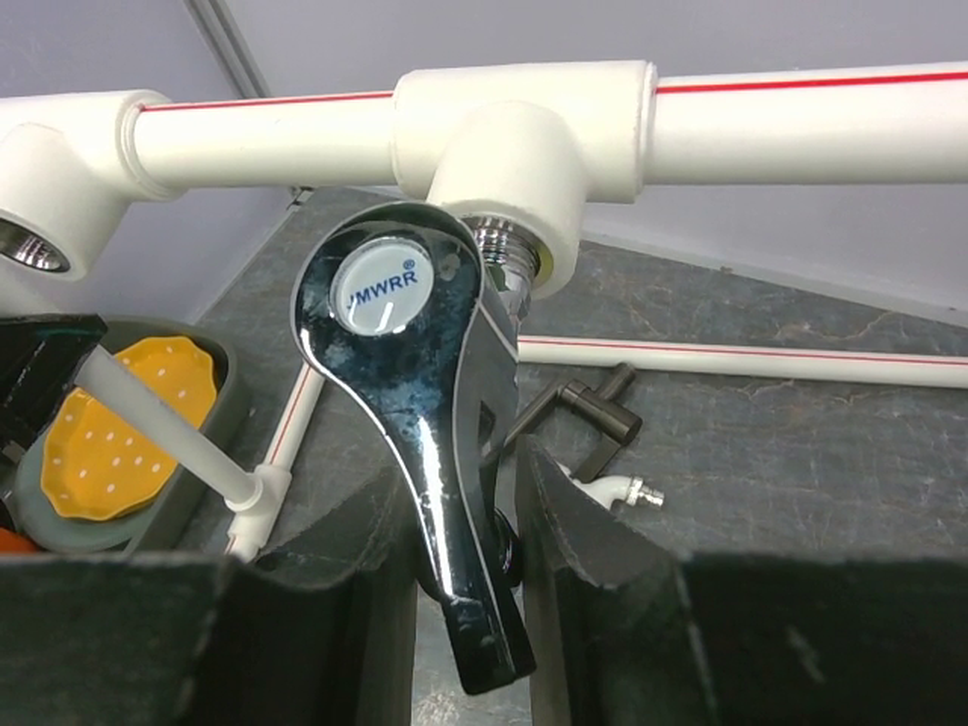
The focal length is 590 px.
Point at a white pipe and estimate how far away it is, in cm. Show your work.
Location: (855, 124)
Edges: (805, 73), (806, 183)
Apparent span = sqrt((806 - 805)^2 + (183 - 73)^2) = 110 px
Actual span ≈ 2.4 cm
Depth = focal length * actual span / apparent span = 590 * 2.4 / 110 = 12.9 cm
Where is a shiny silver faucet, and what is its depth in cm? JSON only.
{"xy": [404, 318], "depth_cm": 8.9}
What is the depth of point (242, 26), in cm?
67.1
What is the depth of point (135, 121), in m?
0.174
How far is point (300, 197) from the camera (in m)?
0.829
